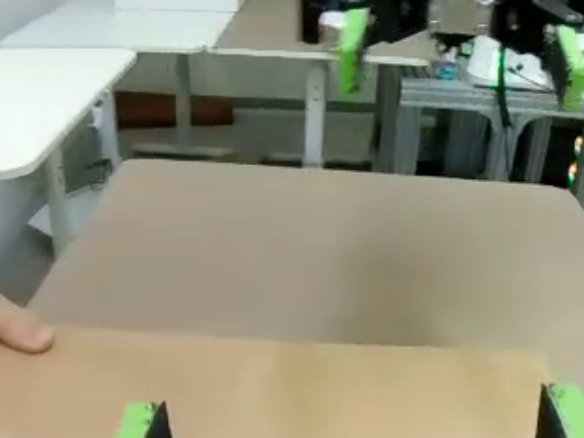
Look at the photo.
Measure pixel (x=21, y=92) to pixel (x=364, y=392), straight line. Answer in centimetres. Leave out the unit.
93.7
How far from the camera would you say pixel (x=21, y=92) is, in centimetres? Leave out the unit.
109.8
Camera distance of pixel (x=262, y=193), in centimetres? Leave out the unit.
79.5
closer to camera: pixel (x=364, y=392) or pixel (x=564, y=416)?
pixel (x=564, y=416)
Let me know the depth of pixel (x=161, y=130). Answer in centimetres. Leave out the unit.
290.8
